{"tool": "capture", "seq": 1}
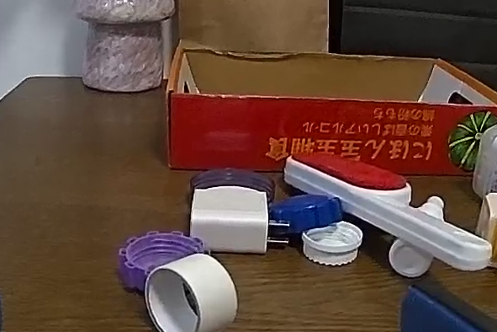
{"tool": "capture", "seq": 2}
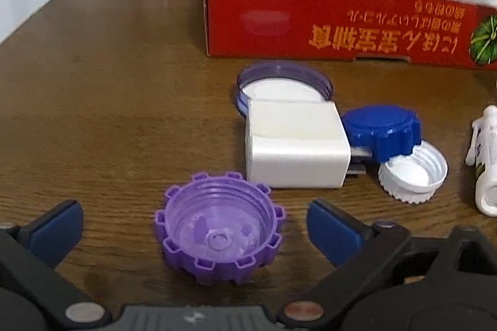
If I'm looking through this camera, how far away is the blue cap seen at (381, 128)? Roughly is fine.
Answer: ~18 centimetres
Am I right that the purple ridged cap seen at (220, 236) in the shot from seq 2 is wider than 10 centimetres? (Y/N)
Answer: N
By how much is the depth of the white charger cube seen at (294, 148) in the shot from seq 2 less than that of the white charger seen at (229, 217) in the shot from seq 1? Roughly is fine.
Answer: 23 centimetres
